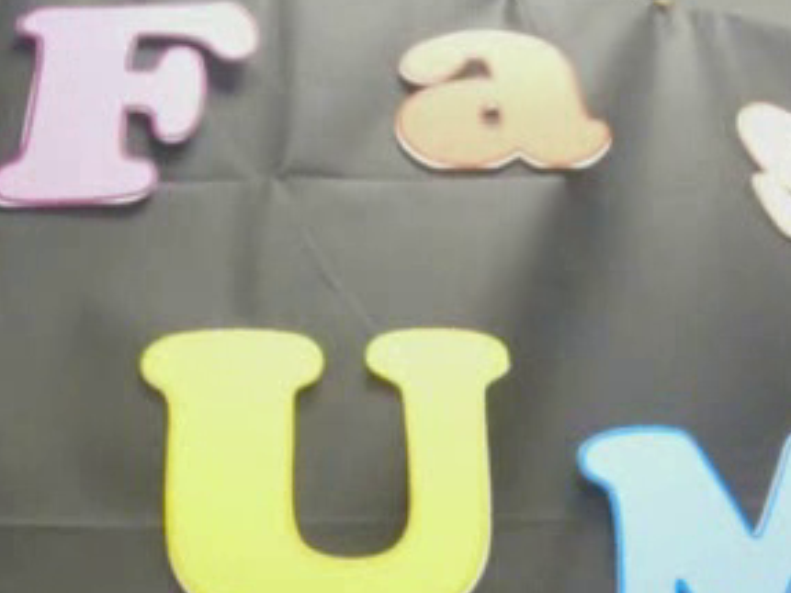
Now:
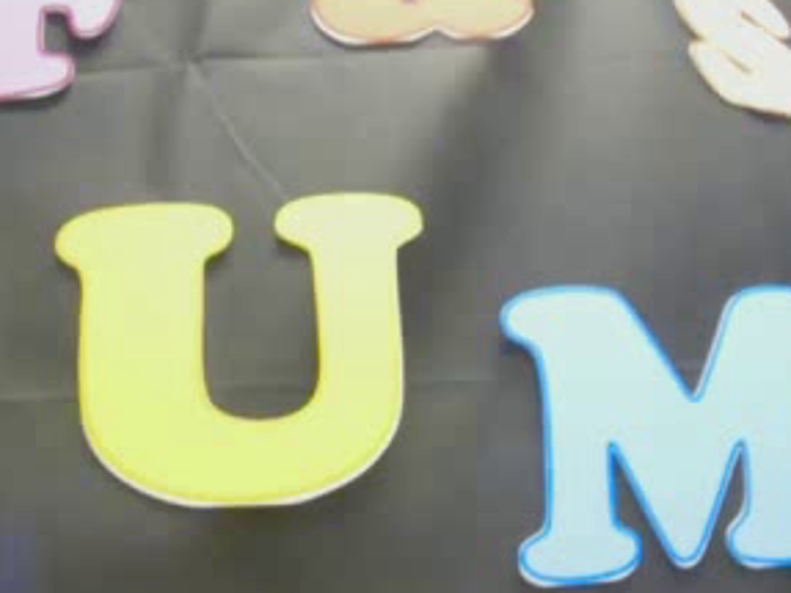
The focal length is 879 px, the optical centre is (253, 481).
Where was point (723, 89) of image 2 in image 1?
[782, 222]
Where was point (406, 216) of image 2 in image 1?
[494, 354]
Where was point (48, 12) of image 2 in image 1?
[130, 112]
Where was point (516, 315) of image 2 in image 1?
[593, 455]
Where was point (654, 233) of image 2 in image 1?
[718, 369]
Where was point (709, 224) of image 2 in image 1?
[768, 360]
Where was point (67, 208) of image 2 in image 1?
[152, 326]
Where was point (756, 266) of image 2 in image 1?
out of view
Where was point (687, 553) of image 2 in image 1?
out of view
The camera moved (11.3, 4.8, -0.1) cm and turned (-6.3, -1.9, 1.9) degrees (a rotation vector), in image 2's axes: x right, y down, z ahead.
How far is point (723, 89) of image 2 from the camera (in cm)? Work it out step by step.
Match in image 1: (782, 222)
Lens distortion: too large to triangulate
Depth ≈ 84.1 cm
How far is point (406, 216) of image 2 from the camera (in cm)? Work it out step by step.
Match in image 1: (494, 354)
Lens distortion: too large to triangulate
Depth ≈ 83.2 cm
